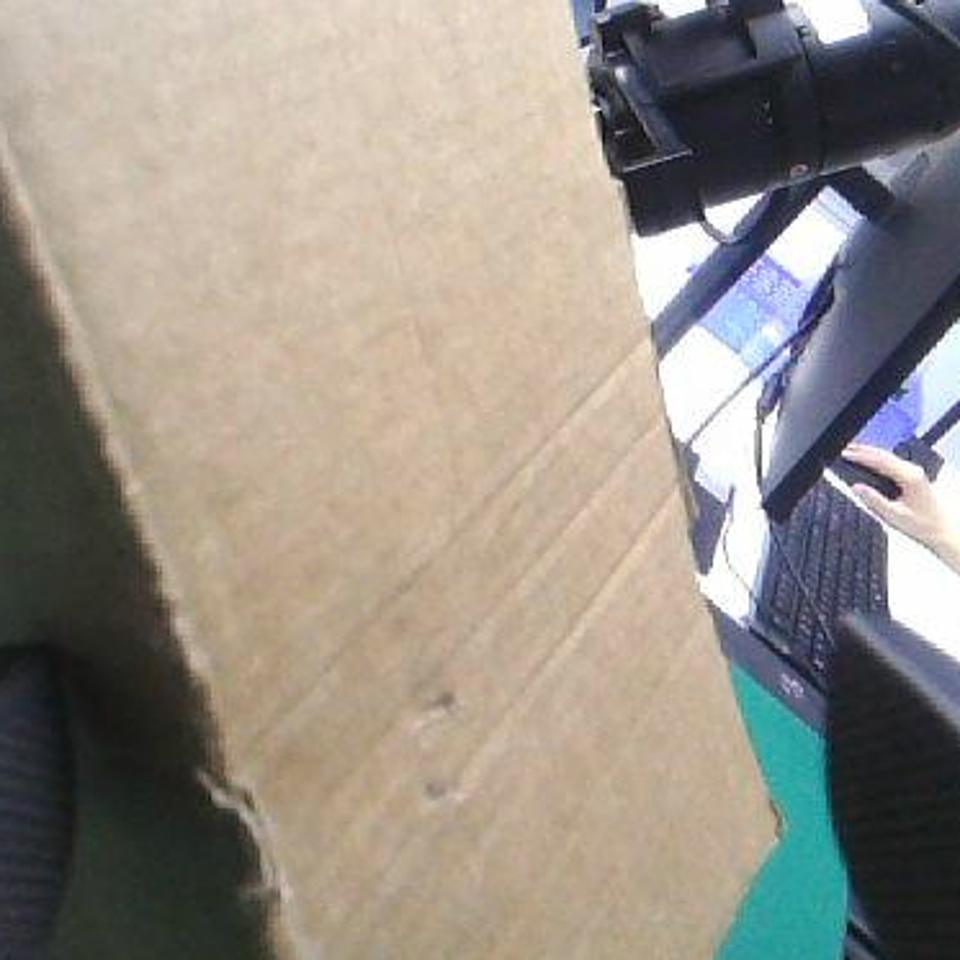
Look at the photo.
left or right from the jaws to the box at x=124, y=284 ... Left.
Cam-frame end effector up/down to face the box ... Up.
